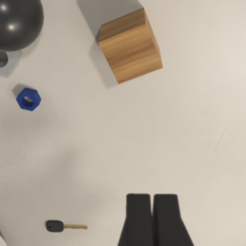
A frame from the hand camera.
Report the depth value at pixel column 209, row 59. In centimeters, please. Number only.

29.1

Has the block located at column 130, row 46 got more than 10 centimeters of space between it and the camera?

yep

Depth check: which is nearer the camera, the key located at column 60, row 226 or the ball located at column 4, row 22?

ball

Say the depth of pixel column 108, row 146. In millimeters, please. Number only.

357

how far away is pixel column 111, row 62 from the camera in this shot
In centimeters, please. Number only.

25.2

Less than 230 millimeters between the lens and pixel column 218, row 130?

nope

